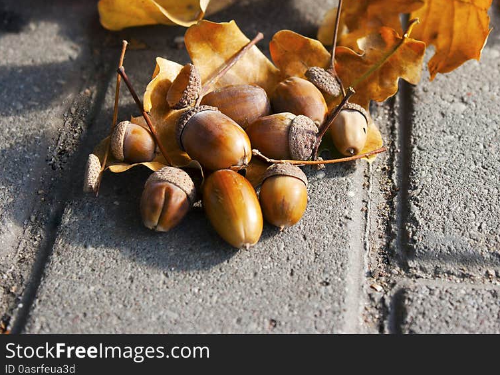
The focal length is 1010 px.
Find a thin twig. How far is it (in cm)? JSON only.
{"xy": [113, 117], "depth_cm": 36.4}
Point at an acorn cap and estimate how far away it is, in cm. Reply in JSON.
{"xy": [174, 180], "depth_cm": 32.7}
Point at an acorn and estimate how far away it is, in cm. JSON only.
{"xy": [233, 208], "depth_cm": 32.1}
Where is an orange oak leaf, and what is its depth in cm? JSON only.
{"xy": [208, 63], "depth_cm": 36.1}
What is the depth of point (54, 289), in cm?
32.1
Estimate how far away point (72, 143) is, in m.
0.368
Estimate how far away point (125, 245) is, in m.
0.330
